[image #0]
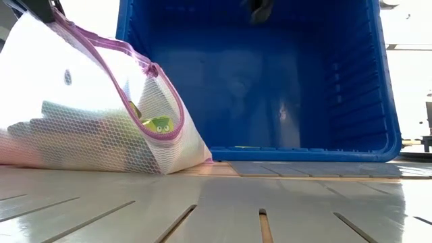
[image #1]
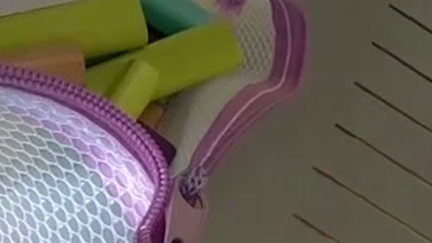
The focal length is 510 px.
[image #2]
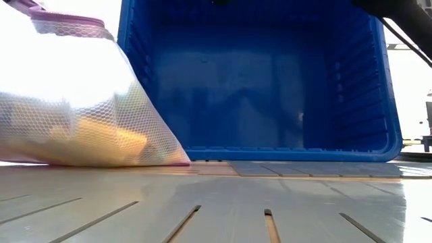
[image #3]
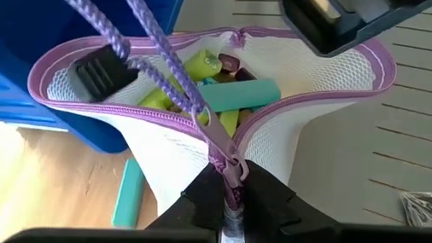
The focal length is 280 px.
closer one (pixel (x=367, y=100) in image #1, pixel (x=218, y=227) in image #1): Pixel (x=218, y=227) in image #1.
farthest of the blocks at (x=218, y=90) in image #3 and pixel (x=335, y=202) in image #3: Pixel (x=335, y=202) in image #3.
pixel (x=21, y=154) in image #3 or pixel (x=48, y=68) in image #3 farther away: Pixel (x=21, y=154) in image #3.
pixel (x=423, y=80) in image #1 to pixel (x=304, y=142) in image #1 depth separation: 4.8 cm.
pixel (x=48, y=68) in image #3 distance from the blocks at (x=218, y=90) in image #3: 11.3 cm.
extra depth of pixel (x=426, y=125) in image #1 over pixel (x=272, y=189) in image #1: 5.5 cm.
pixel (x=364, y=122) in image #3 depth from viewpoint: 32.3 cm.
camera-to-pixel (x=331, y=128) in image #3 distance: 32.3 cm.
